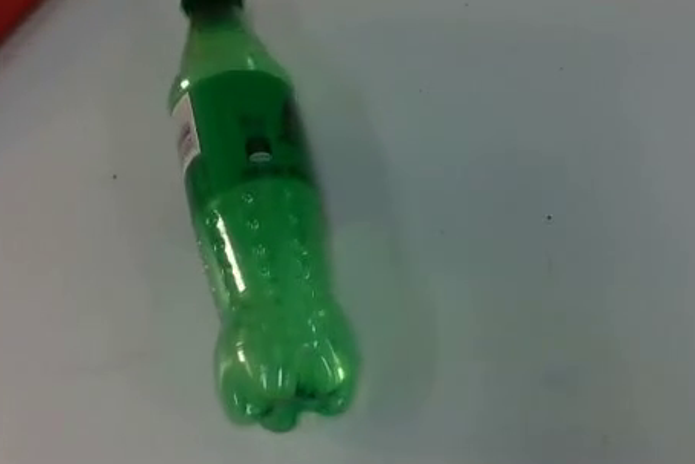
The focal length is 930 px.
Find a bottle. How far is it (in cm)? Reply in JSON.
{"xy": [285, 348], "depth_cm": 37.8}
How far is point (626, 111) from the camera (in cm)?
47.8
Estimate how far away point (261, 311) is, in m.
0.385
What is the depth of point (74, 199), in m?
0.471
